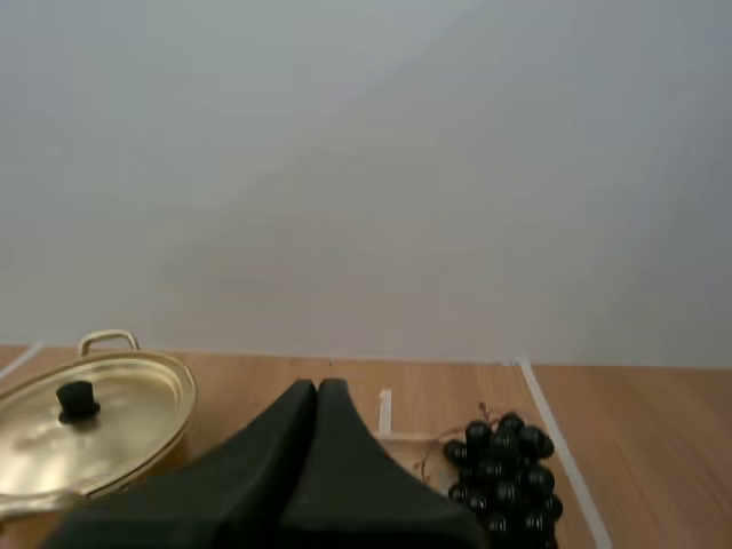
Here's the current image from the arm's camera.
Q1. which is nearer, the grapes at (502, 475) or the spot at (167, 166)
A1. The grapes at (502, 475).

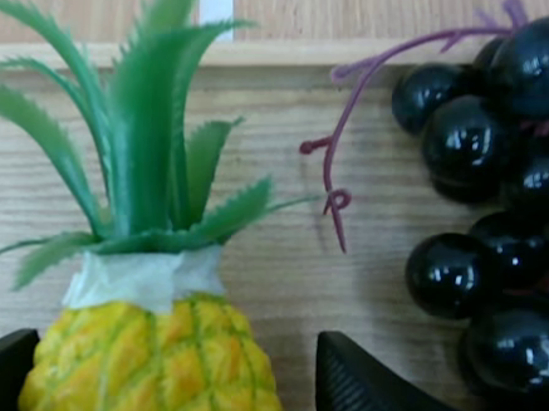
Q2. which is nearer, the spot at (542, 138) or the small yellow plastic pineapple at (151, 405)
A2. The small yellow plastic pineapple at (151, 405).

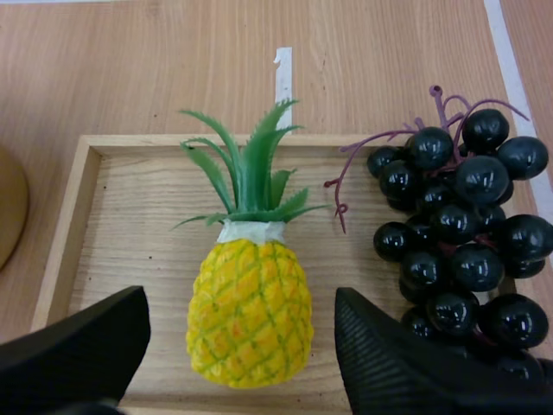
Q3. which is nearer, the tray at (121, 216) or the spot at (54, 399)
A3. The spot at (54, 399).

